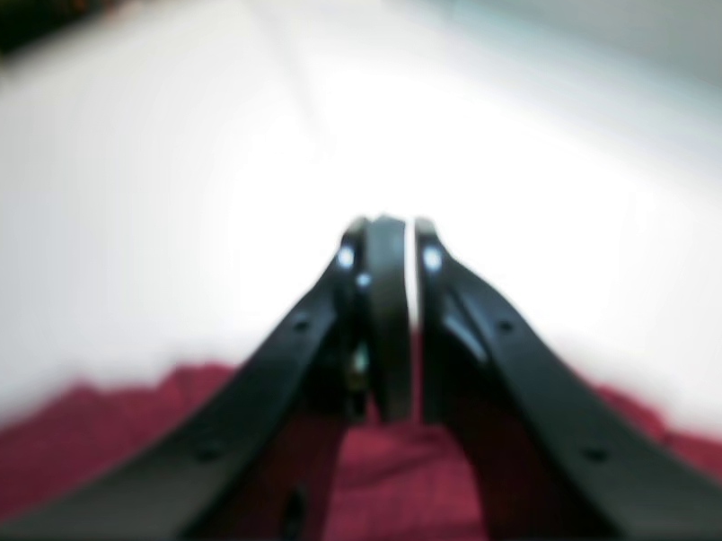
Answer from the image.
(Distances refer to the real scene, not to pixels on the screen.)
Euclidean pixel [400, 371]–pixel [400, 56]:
51.1 cm
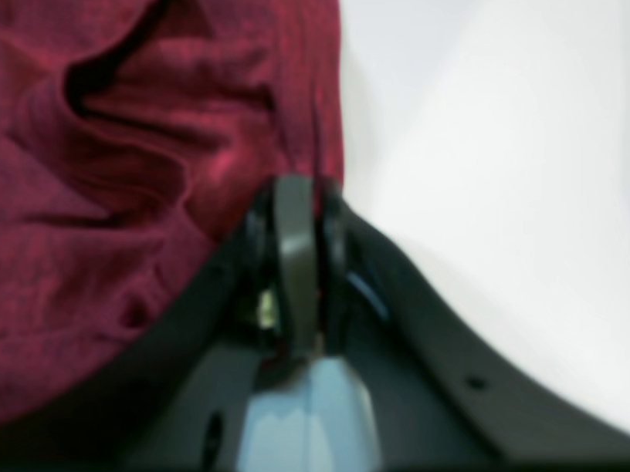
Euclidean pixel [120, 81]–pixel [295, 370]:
10.5 cm
